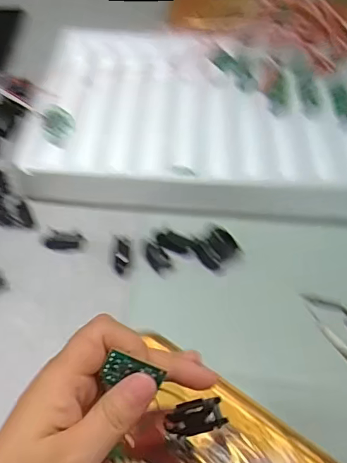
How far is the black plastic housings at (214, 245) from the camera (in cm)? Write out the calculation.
Edge pixels: (199, 261), (231, 234)
Physical size ≈ 3.6 cm
Apparent size = √((231 − 199)² + (261 − 234)²) = 42 px
Focal length ≈ 450 px
Depth = focal length × physical size ÷ apparent size = 450 × 3.6 ÷ 42 = 38.6 cm
